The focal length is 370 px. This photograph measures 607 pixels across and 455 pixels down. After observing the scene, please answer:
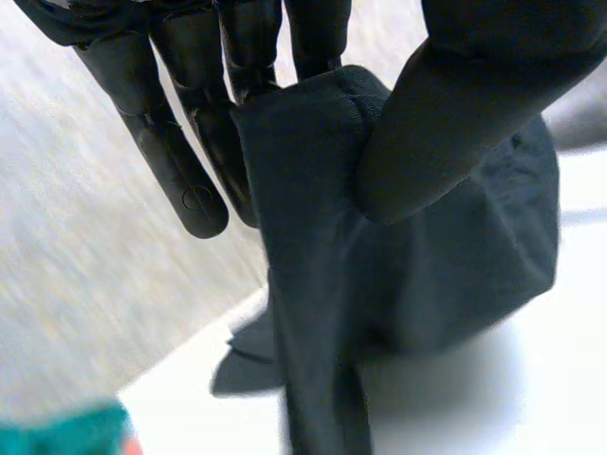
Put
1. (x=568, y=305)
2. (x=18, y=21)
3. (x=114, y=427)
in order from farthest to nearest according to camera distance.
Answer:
(x=18, y=21) > (x=114, y=427) > (x=568, y=305)

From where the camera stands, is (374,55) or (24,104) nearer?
(24,104)

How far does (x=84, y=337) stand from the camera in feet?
1.848

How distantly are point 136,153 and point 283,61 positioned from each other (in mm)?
330

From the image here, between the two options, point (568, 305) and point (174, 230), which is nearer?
point (568, 305)

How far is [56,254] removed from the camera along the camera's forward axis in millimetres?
547

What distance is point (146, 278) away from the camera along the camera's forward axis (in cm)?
60.5

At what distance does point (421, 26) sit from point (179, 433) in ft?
3.142

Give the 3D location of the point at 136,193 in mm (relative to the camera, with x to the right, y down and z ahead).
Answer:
(-271, -60, 598)

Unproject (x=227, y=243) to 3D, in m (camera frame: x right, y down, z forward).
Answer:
(-0.138, 0.022, 0.667)

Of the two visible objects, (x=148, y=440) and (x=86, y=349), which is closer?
(x=148, y=440)

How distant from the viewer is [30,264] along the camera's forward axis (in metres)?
0.532

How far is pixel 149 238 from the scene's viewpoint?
607 mm

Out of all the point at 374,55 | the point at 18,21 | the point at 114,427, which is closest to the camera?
the point at 114,427

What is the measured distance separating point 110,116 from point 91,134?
0.041 meters

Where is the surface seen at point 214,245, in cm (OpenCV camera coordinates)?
(-15.8, 2.5, 65.7)

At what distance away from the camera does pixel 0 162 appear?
517mm

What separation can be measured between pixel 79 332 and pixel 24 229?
0.170m

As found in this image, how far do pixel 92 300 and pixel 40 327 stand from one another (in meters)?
0.074

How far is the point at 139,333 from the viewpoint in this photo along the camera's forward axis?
23.62 inches

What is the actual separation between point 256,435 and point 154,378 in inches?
12.40

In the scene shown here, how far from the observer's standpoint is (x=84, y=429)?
37.1 cm

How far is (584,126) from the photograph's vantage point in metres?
0.525
